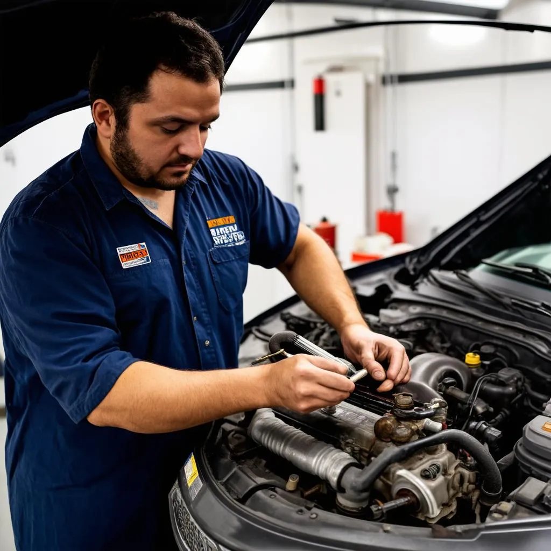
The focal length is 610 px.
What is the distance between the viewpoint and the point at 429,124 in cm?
461

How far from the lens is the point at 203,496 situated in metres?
1.30

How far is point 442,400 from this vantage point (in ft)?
4.44

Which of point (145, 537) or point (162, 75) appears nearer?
point (162, 75)

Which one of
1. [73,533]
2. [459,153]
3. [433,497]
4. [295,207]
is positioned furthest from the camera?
[459,153]

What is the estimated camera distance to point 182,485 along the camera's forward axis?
1381 millimetres

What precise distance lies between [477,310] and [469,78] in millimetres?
2917

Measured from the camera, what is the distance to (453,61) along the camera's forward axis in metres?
4.36

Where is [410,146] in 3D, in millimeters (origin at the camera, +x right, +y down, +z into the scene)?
(1051, -1005, 4758)

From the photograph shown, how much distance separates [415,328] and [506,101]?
2862 mm

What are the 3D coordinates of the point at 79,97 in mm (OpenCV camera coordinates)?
(-455, -415, 1420)

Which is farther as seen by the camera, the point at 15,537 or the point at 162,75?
the point at 15,537

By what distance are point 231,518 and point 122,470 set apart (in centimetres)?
36

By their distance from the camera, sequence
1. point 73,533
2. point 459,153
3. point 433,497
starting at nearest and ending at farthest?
1. point 433,497
2. point 73,533
3. point 459,153

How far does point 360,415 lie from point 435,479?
260 millimetres

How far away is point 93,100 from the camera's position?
1310 mm

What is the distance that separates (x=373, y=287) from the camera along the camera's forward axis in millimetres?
2266

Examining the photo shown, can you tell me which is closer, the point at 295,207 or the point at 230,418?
the point at 230,418

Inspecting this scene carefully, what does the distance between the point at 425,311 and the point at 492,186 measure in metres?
2.74

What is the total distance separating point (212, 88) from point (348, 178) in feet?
11.8

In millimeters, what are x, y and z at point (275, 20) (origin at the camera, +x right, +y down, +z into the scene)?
(2, -1836, 4387)

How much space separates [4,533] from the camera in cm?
229

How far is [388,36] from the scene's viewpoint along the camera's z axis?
455 centimetres
